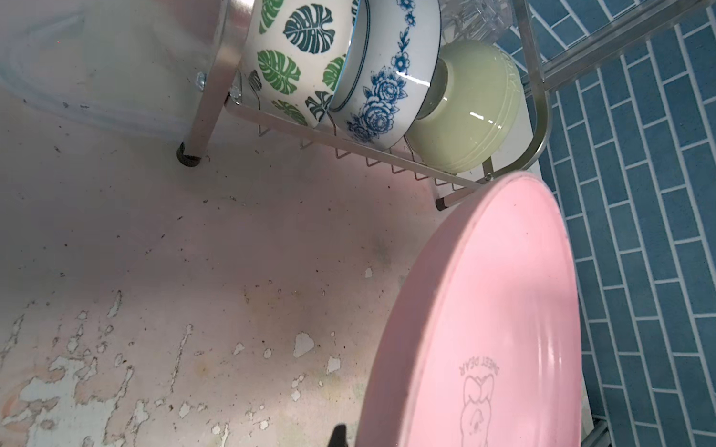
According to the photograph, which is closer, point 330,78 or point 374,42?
point 330,78

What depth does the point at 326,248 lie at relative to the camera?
31.3cm

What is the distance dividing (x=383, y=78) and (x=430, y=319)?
0.647 ft

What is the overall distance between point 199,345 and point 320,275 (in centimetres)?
11.3

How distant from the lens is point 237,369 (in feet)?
0.772

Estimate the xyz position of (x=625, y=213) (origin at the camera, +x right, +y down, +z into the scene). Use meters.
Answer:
(0.547, -0.017, 0.652)

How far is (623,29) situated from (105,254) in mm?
908

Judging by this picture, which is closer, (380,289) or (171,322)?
(171,322)

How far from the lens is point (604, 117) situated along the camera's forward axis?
2.292 feet

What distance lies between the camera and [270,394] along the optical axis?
0.802ft

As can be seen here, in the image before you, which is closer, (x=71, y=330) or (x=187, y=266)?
(x=71, y=330)

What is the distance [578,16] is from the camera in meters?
0.657

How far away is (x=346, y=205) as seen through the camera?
34.1 centimetres

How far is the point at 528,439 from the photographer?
0.171 m

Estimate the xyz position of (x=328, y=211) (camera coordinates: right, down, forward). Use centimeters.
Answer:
(-3.0, -0.9, 32.5)

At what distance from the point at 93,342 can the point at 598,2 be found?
87.7 centimetres

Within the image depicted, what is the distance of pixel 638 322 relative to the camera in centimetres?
61.6

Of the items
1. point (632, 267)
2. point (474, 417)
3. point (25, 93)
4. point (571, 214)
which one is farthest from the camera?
point (571, 214)

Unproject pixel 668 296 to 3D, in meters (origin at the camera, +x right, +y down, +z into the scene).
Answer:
(0.585, 0.129, 0.588)

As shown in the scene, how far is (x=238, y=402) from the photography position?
0.229 m

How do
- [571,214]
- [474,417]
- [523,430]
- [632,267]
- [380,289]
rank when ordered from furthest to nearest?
[571,214]
[632,267]
[380,289]
[523,430]
[474,417]

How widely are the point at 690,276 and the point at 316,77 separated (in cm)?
74.8

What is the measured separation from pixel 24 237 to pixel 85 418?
104 millimetres
